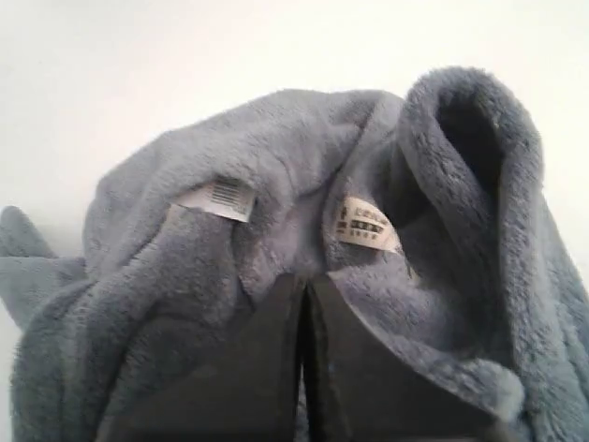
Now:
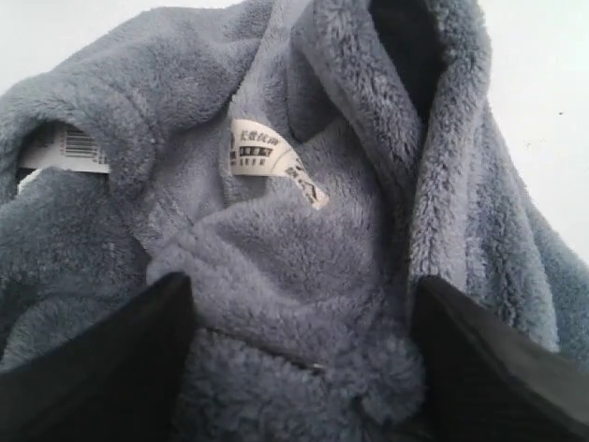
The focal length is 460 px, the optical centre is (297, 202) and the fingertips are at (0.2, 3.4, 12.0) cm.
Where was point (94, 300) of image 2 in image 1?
[198, 324]
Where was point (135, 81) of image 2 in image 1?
[291, 157]
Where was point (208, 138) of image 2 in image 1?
[306, 202]
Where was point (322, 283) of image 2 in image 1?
[424, 339]
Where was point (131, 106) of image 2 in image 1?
[288, 177]
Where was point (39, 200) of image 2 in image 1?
[190, 235]
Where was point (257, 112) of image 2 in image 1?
[367, 194]
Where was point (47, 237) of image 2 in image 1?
[192, 267]
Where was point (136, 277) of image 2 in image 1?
[235, 310]
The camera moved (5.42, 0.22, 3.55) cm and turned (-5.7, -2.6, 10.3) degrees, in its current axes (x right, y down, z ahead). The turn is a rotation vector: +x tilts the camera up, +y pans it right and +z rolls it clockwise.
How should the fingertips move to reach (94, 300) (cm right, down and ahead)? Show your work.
Same point in image 1: (198, 324)
Lens distortion: small
Corrected for the turn = (198, 324) rotated by (5.7, 2.6, -10.3) degrees = (240, 289)
Disparity in x = 240 − 94 = 146 px
Pixels from centre = 240 − 297 = -57 px
Depth = (focal length × move right − pixels from centre × move ahead) / disparity = (460 × 5.42 − (-57) × 3.55) / 146 = (2493.2 − (-202.35)) / 146 = 2695.55 / 146 = 18.5 cm
Right of the camera = (x − centre x) × depth / focal length = (94 − 297) × 18.5 / 460 = -8.2 cm
Down from the camera = (y − centre y) × depth / focal length = (300 − 202) × 18.5 / 460 = 3.9 cm
From the fingertips = (right, down, depth) − fingertips = (-8.2, 3.9, 18.5) − (0.2, 3.4, 12.0) = (-8.4, 0.5, 6.5) cm
Between the fingers? no
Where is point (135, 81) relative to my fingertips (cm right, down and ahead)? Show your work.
Same point in image 1: (291, 157)
Lens distortion: small
Corrected for the turn = (291, 157) rotated by (5.7, 2.6, -10.3) degrees = (300, 110)
Disparity in x = 300 − 135 = 165 px
Pixels from centre = 300 − 297 = 3 px
Depth = (focal length × move right − pixels from centre × move ahead) / disparity = (460 × 5.42 − 3 × 3.55) / 165 = (2493.2 − 10.65) / 165 = 2482.55 / 165 = 15.0 cm
Right of the camera = (x − centre x) × depth / focal length = (135 − 297) × 15.0 / 460 = -5.3 cm
Down from the camera = (y − centre y) × depth / focal length = (81 − 202) × 15.0 / 460 = -3.9 cm
From the fingertips = (right, down, depth) − fingertips = (-5.3, -3.9, 15.0) − (0.2, 3.4, 12.0) = (-5.5, -7.3, 3.0) cm
Between the fingers? no
